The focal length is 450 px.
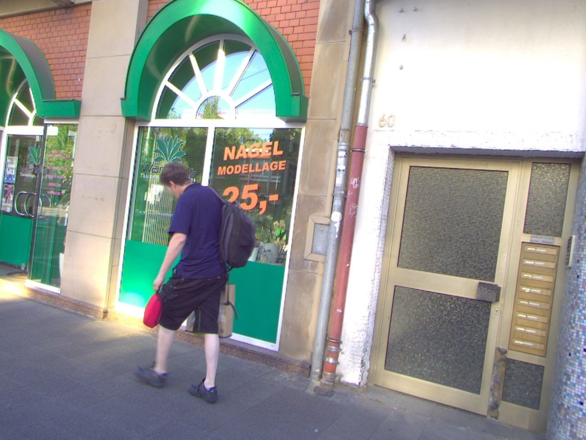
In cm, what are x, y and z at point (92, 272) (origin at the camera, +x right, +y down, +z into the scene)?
(-251, 63, 552)

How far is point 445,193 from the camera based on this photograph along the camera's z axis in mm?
4316

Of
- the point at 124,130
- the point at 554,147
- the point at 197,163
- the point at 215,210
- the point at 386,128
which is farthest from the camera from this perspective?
the point at 197,163

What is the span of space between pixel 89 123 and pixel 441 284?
457 centimetres

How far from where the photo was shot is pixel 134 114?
5304 mm

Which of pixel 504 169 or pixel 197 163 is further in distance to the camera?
pixel 197 163

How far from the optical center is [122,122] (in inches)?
216

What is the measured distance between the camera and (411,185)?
440 cm

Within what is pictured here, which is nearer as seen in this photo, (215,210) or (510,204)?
(215,210)

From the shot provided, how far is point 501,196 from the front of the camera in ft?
13.4

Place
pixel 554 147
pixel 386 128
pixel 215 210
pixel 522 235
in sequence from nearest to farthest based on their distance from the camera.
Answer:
1. pixel 215 210
2. pixel 554 147
3. pixel 522 235
4. pixel 386 128

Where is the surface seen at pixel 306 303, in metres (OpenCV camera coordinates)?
(0.13, 0.79, 4.43)

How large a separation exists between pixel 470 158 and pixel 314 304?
75.8 inches

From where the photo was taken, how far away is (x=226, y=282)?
353 cm

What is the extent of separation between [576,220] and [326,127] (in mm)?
2257

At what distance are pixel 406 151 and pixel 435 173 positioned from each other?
1.10 ft

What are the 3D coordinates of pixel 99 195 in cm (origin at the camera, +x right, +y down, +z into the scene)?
(-242, -30, 555)

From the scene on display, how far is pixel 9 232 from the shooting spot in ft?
24.1

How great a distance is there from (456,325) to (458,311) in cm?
12

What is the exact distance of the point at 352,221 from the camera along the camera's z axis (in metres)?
4.21

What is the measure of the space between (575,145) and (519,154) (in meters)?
0.39

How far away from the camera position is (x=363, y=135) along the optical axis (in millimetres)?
4217

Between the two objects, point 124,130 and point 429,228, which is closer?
point 429,228
